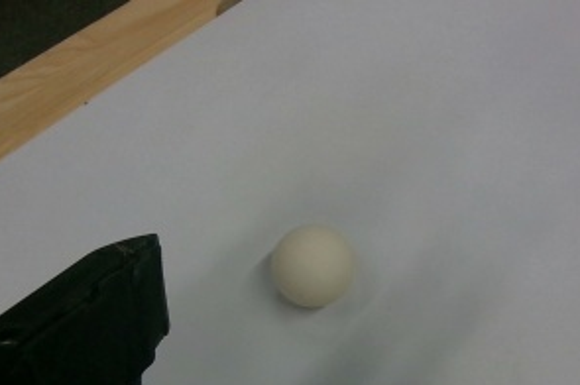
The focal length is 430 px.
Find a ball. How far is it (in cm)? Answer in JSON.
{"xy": [313, 266], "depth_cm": 19.3}
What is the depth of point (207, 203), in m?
0.25
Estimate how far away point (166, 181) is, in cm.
25.6
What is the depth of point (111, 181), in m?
0.26
